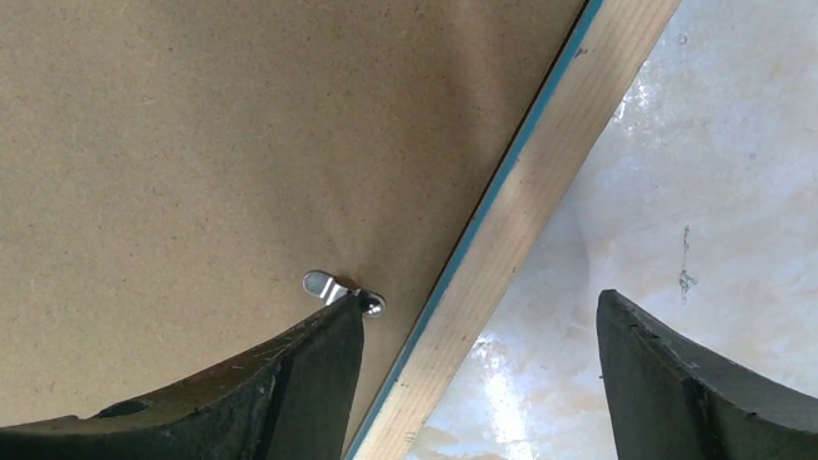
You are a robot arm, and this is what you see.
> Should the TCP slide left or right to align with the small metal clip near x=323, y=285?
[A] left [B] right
[A]
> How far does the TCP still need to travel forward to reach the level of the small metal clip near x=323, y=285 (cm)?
0.8 centimetres
